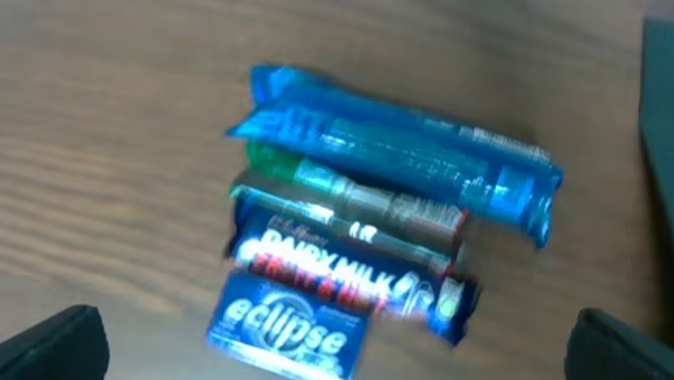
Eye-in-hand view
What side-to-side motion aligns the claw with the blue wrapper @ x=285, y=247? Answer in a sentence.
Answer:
In the left-right direction, the blue wrapper @ x=285, y=247 is displaced from the claw by 24 mm to the left.
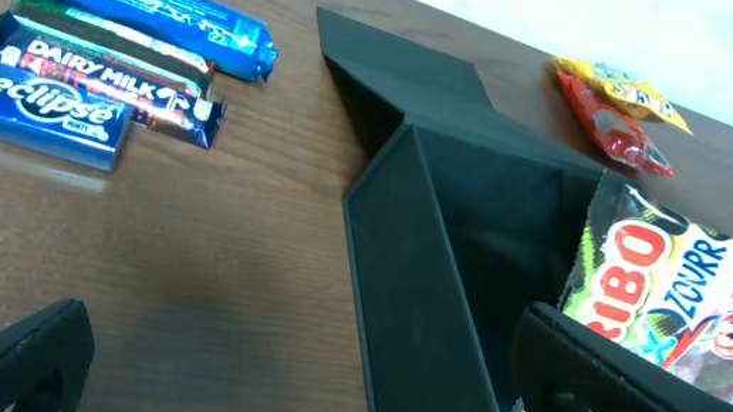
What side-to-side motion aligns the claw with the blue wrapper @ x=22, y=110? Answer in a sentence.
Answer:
In the left-right direction, the blue wrapper @ x=22, y=110 is displaced from the claw by 141 mm to the left.
